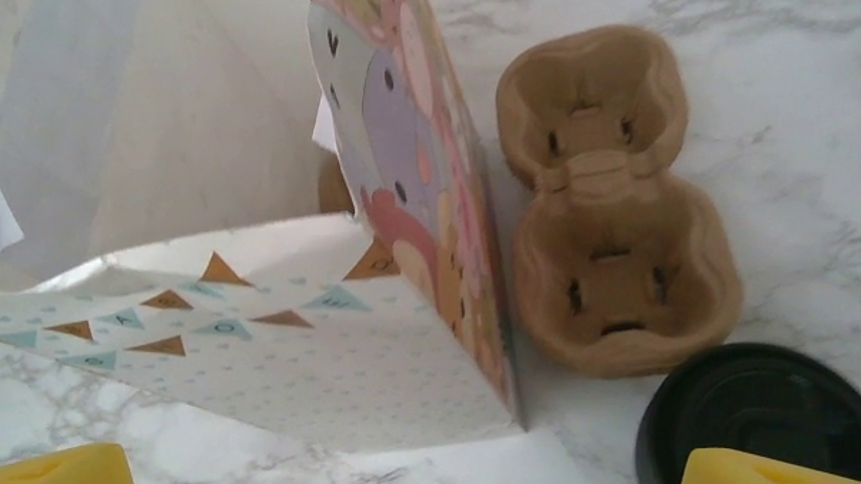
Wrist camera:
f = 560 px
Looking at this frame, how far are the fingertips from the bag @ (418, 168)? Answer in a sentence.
The fingertips are 8.8 cm from the bag @ (418, 168).

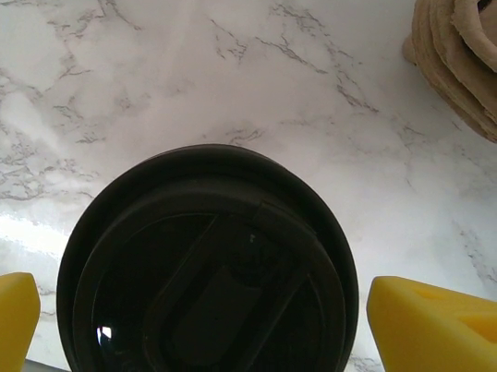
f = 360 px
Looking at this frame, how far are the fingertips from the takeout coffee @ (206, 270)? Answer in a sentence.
The fingertips are 0.6 cm from the takeout coffee @ (206, 270).

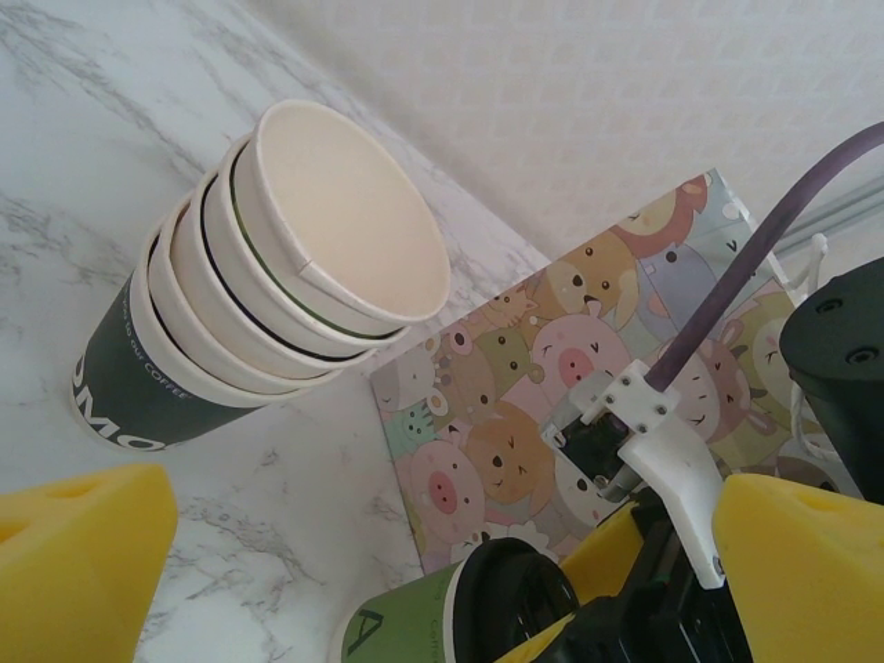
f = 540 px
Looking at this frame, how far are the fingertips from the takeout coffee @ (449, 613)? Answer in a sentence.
The fingertips are 16.8 cm from the takeout coffee @ (449, 613).

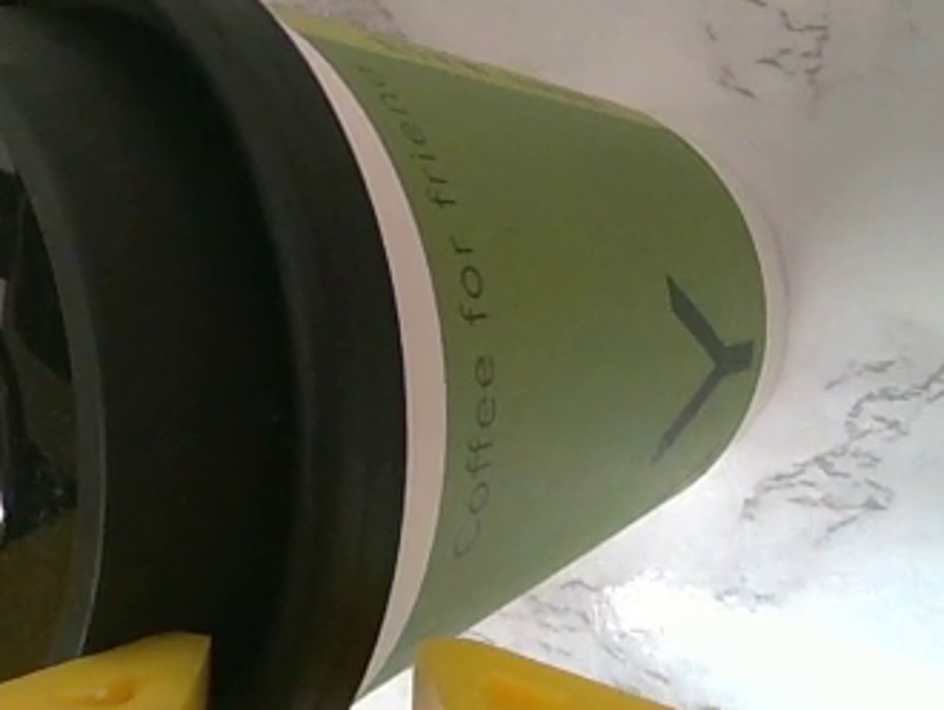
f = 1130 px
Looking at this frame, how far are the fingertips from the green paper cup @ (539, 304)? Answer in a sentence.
The fingertips are 4.0 cm from the green paper cup @ (539, 304).

